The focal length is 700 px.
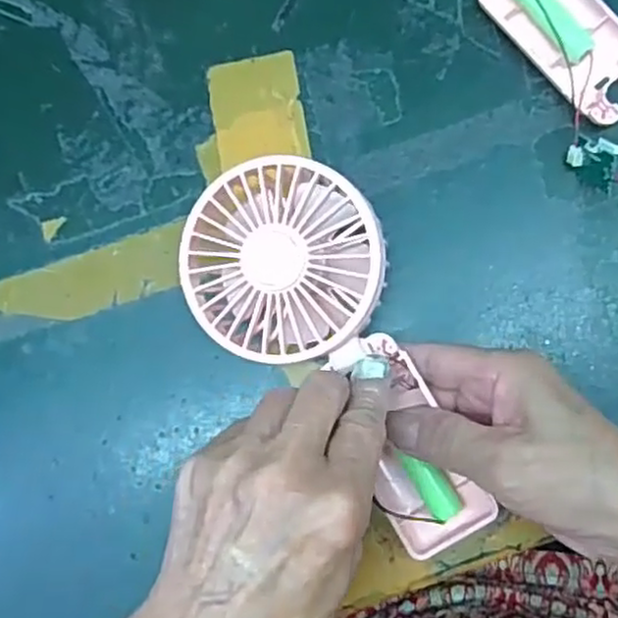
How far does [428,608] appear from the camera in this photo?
386 millimetres

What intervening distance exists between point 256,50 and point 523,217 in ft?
0.521

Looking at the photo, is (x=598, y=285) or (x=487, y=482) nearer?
(x=487, y=482)

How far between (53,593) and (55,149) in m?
0.210

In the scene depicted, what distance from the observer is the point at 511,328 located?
1.067 feet

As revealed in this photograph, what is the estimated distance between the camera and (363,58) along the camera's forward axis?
35.1cm

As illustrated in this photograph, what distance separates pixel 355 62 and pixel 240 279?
132 mm

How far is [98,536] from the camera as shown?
348 mm

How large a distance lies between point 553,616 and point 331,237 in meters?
0.250

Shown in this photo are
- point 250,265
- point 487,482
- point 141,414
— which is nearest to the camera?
point 487,482

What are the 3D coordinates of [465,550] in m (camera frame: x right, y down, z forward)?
(0.074, 0.111, 0.318)

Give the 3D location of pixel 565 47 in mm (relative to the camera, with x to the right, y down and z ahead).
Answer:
(126, -128, 322)

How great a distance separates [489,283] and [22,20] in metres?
0.271

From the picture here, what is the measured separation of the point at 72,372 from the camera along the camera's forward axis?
0.359 m

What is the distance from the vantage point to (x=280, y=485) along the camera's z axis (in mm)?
232

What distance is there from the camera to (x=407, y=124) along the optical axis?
1.127ft

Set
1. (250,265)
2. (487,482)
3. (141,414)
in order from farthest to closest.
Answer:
(141,414), (250,265), (487,482)

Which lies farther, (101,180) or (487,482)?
(101,180)

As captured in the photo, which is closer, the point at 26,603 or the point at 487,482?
the point at 487,482

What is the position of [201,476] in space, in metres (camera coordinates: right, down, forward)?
(-0.033, 0.056, 0.247)

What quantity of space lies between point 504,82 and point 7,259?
260 mm

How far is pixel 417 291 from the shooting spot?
33.9 cm

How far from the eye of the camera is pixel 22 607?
1.166 feet
